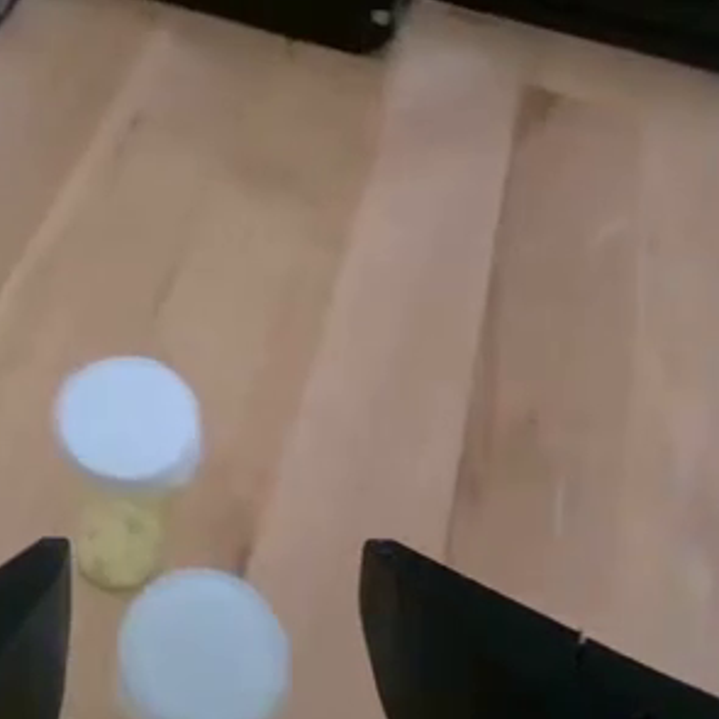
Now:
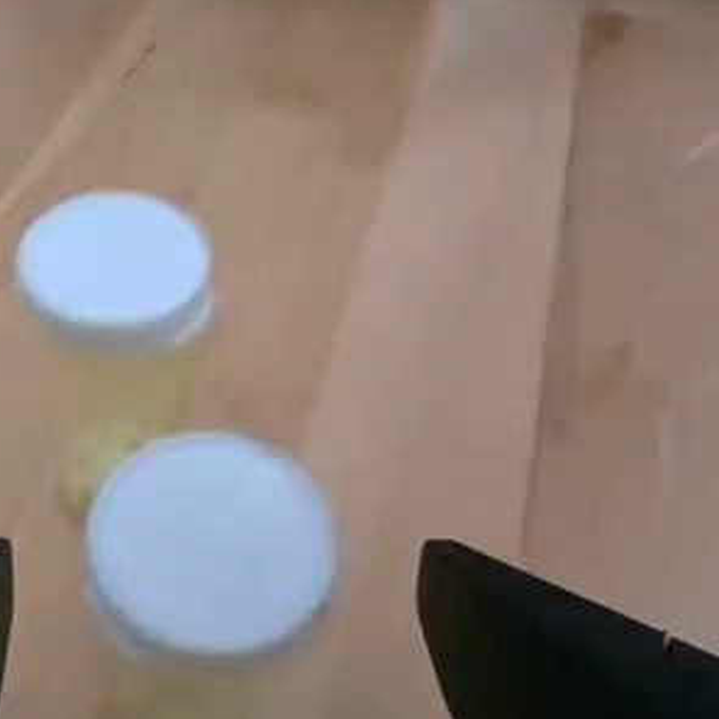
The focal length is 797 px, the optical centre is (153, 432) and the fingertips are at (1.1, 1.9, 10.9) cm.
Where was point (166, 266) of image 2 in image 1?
[167, 427]
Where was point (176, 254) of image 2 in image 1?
[170, 415]
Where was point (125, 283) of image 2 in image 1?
[136, 442]
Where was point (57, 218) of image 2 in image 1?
[85, 378]
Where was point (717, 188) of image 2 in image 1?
[620, 272]
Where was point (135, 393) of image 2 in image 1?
[139, 508]
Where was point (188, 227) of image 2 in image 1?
[179, 384]
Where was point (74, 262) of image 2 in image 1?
[98, 420]
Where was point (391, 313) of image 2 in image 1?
[341, 391]
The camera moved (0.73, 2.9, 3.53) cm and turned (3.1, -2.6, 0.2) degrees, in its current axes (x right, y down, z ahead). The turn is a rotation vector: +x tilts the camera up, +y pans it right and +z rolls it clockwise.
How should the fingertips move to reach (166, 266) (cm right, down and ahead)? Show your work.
Same point in image 1: (167, 427)
Lens distortion: small
Corrected for the turn = (167, 427) rotated by (-3.1, 2.6, -0.2) degrees = (203, 470)
Disparity in y = 470 - 266 = 204 px
Pixels from centre = 470 - 432 = 38 px
Depth = (focal length * move down - pixels from centre * move ahead) / disparity = (797 * 2.9 - 38 * 3.53) / 204 = (2311.3 - 134.14) / 204 = 2177.16 / 204 = 10.7 cm
Right of the camera = (x - centre x) * depth / focal length = (166 - 153) * 10.7 / 797 = 0.2 cm
Down from the camera = (y - centre y) * depth / focal length = (266 - 432) * 10.7 / 797 = -2.2 cm
Offset = (right, down, depth) - fingertips = (0.2, -2.2, 10.7) - (1.1, 1.9, 10.9) = (-0.9, -4.1, -0.2) cm
Between the fingers? no
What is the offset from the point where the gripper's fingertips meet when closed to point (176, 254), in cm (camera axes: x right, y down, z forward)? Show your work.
Same point in image 1: (170, 415)
Lens distortion: small
Corrected for the turn = (170, 415) rotated by (-3.1, 2.6, -0.2) degrees = (206, 458)
Disparity in y = 458 - 254 = 204 px
Pixels from centre = 458 - 432 = 26 px
Depth = (focal length * move down - pixels from centre * move ahead) / disparity = (797 * 2.9 - 26 * 3.53) / 204 = (2311.3 - 91.78) / 204 = 2219.52 / 204 = 10.9 cm
Right of the camera = (x - centre x) * depth / focal length = (176 - 153) * 10.9 / 797 = 0.3 cm
Down from the camera = (y - centre y) * depth / focal length = (254 - 432) * 10.9 / 797 = -2.4 cm
Offset = (right, down, depth) - fingertips = (0.3, -2.4, 10.9) - (1.1, 1.9, 10.9) = (-0.8, -4.3, 0.0) cm
Between the fingers? no
